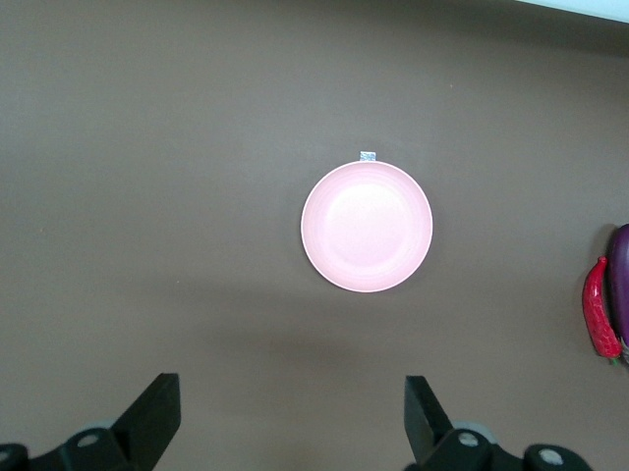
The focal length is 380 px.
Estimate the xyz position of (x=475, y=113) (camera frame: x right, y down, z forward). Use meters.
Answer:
(0.244, -0.196, 0.587)

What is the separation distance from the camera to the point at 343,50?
57.3cm

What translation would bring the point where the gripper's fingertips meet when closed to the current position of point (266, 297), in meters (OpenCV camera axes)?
(-0.070, 0.030, 0.438)

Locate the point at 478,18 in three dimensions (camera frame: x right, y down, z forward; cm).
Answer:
(24.5, -33.8, 57.5)

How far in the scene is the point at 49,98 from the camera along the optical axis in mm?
566

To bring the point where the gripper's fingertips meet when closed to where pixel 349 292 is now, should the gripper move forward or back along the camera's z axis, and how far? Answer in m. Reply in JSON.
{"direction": "forward", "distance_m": 0.441}

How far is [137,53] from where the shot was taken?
564 mm

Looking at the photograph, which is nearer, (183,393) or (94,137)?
(94,137)

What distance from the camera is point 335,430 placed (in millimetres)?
624

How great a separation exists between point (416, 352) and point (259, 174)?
0.379 m

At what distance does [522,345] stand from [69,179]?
76.6 centimetres

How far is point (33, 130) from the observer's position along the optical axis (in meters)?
0.570

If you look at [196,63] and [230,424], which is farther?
[230,424]

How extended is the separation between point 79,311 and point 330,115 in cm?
49.9

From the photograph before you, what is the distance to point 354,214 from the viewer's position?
0.588m

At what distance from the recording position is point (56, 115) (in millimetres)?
569

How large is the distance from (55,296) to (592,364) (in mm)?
878

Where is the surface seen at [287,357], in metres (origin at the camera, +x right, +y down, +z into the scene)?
(-0.048, 0.189, 0.610)

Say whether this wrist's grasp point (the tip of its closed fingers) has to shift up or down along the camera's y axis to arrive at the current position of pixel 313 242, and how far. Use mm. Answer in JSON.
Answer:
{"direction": "up", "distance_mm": 57}

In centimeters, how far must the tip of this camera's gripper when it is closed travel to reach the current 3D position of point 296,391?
48.9

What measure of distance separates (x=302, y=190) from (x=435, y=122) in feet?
0.762

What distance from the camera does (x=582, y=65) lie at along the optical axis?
23.08 inches

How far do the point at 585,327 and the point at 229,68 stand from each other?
2.307ft

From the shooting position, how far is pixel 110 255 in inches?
23.22
